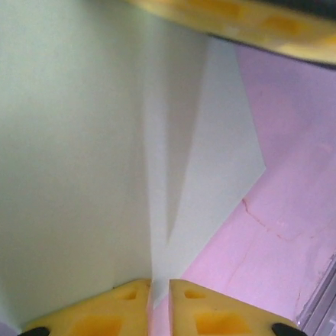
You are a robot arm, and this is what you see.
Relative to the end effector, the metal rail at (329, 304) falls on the right.
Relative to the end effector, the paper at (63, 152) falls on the left.
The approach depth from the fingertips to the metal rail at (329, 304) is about 10 centimeters.
